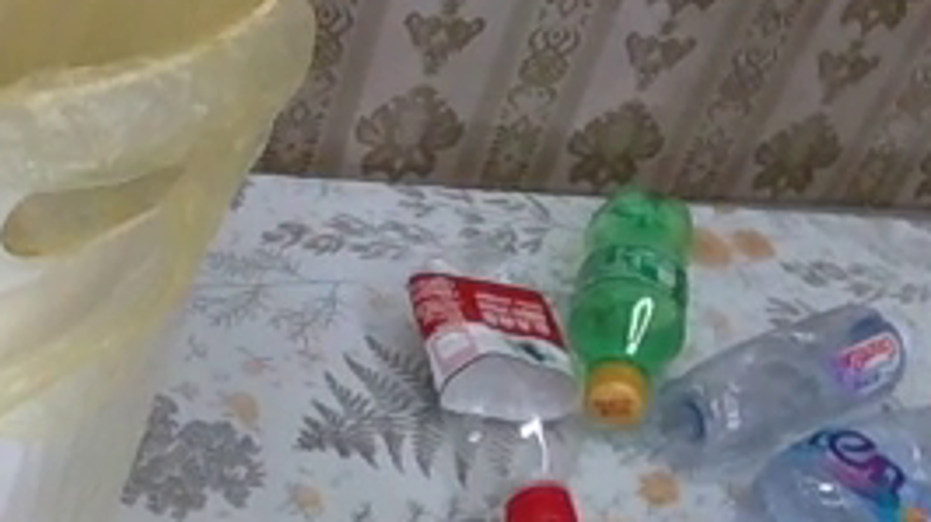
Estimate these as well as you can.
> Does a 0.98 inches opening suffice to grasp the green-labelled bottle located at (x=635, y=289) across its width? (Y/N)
N
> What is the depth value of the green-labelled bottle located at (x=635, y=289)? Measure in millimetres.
approximately 706 millimetres
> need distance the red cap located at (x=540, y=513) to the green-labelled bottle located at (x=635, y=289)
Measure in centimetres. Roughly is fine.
approximately 15 centimetres
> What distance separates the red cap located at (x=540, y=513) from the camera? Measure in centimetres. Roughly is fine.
approximately 60 centimetres
